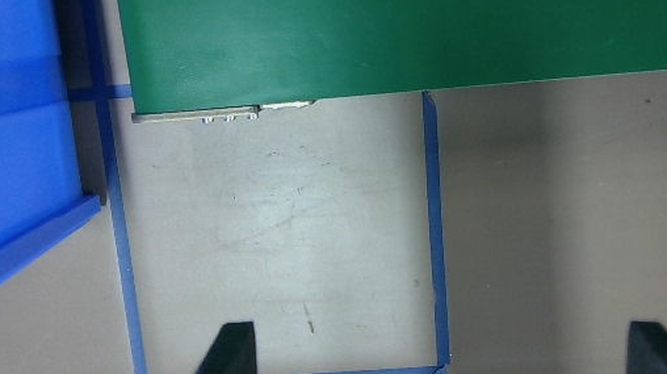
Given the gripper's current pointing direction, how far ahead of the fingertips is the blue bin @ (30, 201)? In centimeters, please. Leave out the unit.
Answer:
22.3
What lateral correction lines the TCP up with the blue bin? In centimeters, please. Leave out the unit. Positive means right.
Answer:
-24.9
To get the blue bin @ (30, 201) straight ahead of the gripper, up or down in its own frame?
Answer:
down
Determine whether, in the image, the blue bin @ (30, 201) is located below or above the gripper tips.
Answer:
above
